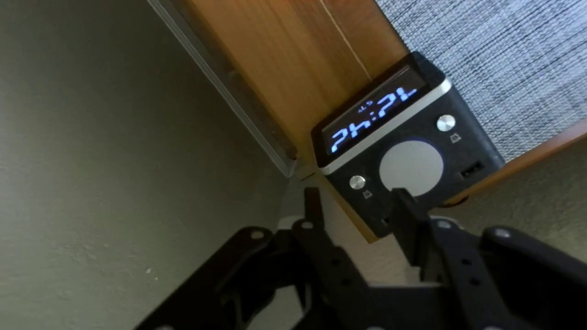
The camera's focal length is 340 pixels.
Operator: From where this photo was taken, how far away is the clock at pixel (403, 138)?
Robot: In camera coordinates, the clock at pixel (403, 138) has a depth of 0.210 m.
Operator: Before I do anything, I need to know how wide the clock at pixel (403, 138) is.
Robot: From the image, the width of the clock at pixel (403, 138) is estimated at 0.097 m.
